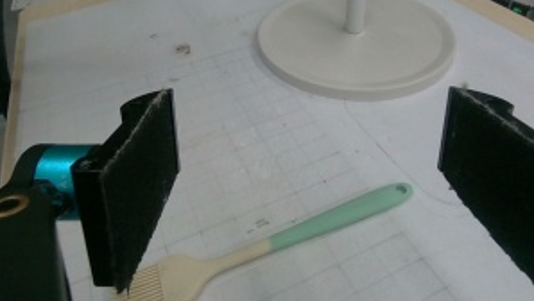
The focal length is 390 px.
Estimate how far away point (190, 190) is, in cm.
28.5
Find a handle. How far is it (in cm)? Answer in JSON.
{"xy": [387, 196], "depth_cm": 26.4}
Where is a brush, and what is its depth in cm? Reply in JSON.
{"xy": [169, 282], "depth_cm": 22.7}
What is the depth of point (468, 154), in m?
0.09
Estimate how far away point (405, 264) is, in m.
0.23
